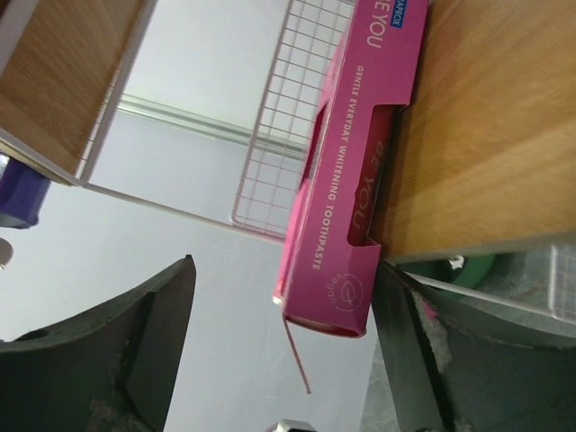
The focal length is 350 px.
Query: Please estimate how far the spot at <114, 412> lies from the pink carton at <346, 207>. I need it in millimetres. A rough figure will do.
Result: 97
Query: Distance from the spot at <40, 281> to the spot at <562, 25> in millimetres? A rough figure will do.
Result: 839
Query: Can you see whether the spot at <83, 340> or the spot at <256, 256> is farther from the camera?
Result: spot at <256, 256>
